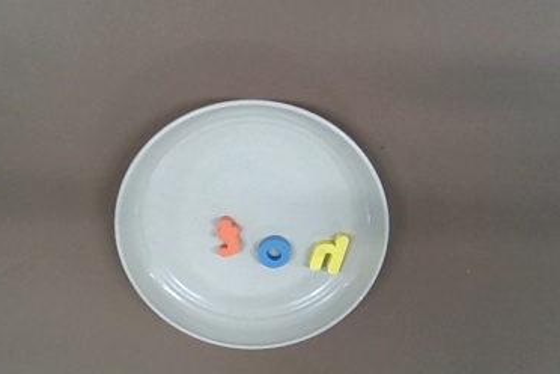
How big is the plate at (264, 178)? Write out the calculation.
Actual size ≈ 19.6 cm
Opposite edges: (115, 223), (387, 223)
Apparent size = 387 - 115 = 272 px
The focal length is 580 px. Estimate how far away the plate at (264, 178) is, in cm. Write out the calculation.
Depth = focal length · actual size / apparent size = 580 · 19.6 / 272 = 41.8 cm
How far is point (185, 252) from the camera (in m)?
0.450
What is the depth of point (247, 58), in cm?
40.1
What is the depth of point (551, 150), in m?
0.428
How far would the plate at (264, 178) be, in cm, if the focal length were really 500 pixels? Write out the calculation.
Depth = focal length · actual size / apparent size = 500 · 19.6 / 272 = 36.0 cm
